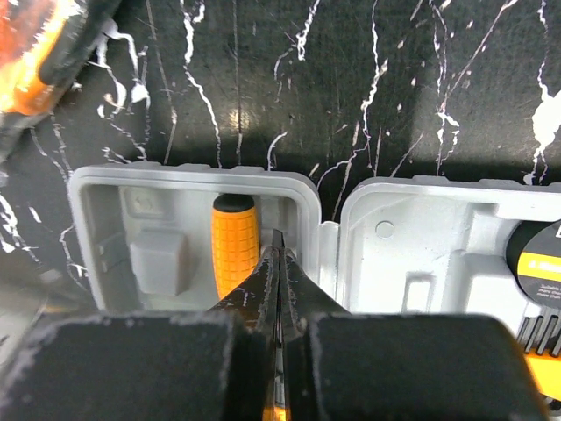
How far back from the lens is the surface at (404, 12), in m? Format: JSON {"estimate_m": 0.127}
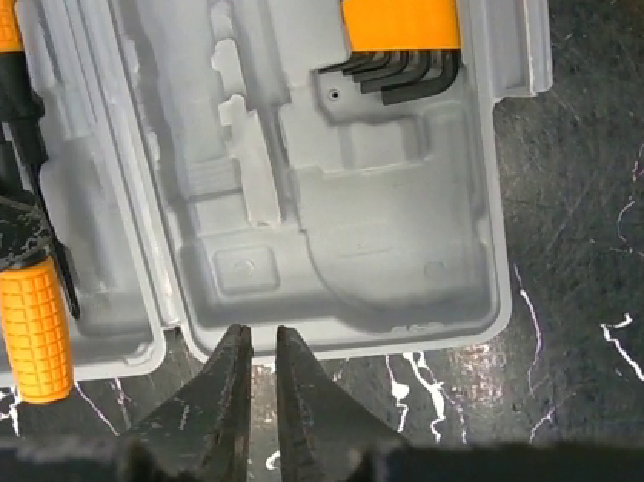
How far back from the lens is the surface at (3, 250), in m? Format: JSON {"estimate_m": 0.182}
